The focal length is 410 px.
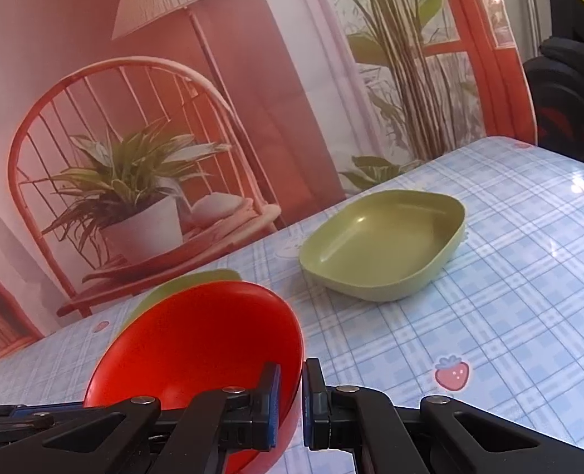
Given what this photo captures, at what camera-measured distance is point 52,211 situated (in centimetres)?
62.5

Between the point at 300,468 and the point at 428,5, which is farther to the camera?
the point at 428,5

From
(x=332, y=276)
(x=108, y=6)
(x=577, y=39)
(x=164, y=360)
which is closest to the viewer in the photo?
(x=164, y=360)

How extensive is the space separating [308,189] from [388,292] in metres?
0.40

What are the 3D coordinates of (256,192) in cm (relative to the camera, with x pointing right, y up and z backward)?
(-5.8, 7.4, -68.9)

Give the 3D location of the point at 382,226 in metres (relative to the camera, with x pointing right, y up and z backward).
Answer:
(0.095, 0.011, -0.430)

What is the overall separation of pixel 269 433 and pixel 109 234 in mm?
655

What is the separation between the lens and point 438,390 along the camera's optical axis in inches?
9.97

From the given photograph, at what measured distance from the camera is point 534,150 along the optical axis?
0.47 m

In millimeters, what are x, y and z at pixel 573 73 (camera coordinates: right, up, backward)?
(515, 315, -598)

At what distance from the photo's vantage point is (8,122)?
0.54 meters

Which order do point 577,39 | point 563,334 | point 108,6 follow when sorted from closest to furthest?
1. point 563,334
2. point 108,6
3. point 577,39

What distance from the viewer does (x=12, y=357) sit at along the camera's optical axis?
564 millimetres

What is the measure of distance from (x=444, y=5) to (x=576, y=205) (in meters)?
0.41

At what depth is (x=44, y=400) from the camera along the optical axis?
417 mm

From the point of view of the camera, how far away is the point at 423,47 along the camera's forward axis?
60.4 centimetres

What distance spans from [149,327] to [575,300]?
0.29 meters

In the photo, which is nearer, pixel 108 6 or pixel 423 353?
pixel 423 353

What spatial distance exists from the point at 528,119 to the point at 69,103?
2.531ft

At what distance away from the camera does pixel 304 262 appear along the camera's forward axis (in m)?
0.39

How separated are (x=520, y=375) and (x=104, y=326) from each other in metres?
0.49

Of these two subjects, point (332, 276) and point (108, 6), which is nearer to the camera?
point (332, 276)

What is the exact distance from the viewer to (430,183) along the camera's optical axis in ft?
1.61
